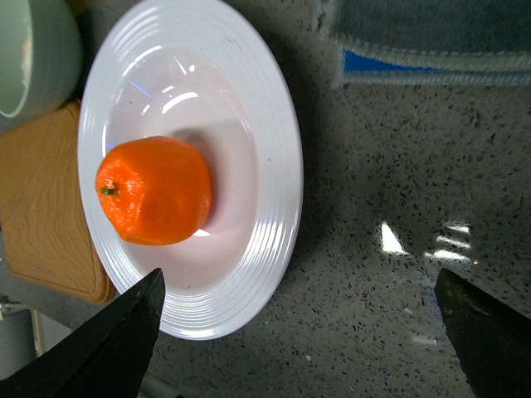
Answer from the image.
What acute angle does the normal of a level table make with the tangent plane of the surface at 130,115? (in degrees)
~47°
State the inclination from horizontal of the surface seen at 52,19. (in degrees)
~74°
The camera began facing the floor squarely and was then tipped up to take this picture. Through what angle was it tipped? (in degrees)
~37°
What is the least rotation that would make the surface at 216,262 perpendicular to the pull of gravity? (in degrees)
~42°
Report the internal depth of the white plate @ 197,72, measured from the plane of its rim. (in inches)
~1 inch
